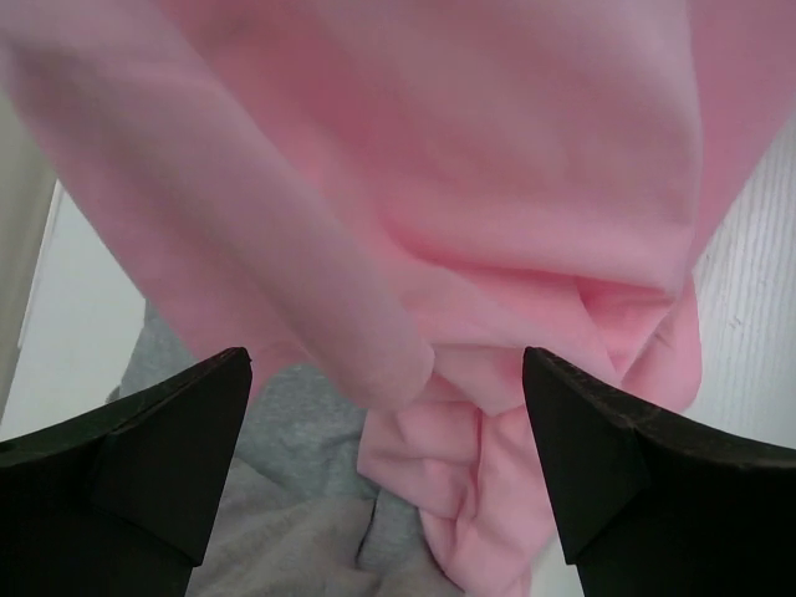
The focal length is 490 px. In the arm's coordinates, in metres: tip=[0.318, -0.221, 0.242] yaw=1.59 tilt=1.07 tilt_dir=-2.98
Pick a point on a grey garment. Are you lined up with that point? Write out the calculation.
Grey garment: pixel (305, 529)
Spot straight below the gripper: (447, 369)
Offset right in the image ≈ -0.094 m
Offset up in the image ≈ -0.093 m
Image right, in the arm's axes = (cos(yaw), sin(yaw)) = (cos(1.59), sin(1.59)) = (-0.019, 1.000)
Image up, in the arm's axes = (-sin(yaw), cos(yaw)) = (-1.000, -0.019)
Move = offset right × image right + offset up × image up = -0.094 × (-0.019, 1.000) + (-0.093) × (-1.000, -0.019) = (0.095, -0.092) m
Goal = tip + move = (0.318, -0.221) + (0.095, -0.092) = (0.413, -0.313) m
Distance to move = √(0.095² + (-0.092)²) = 0.132 m
Lined up (within 0.02 m)? 0.132 ≥ 0.02, so no
